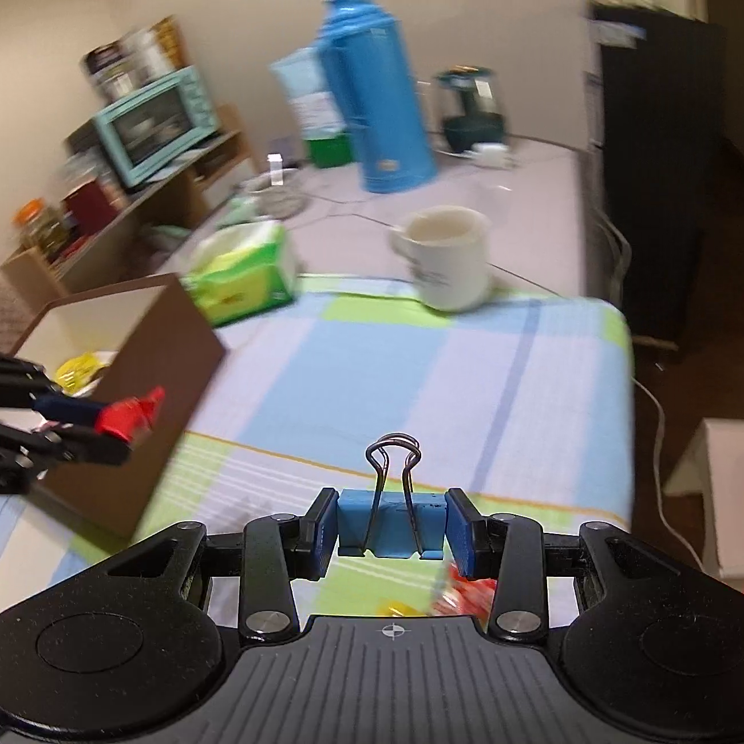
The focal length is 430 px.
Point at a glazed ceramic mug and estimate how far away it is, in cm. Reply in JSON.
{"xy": [448, 266], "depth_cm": 37.4}
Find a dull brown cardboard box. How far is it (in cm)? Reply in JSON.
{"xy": [165, 367], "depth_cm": 37.5}
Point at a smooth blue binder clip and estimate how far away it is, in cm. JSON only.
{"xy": [391, 524], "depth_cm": 12.5}
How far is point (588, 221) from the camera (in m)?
0.493
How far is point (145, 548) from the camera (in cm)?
7.5
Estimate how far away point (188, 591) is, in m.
0.068
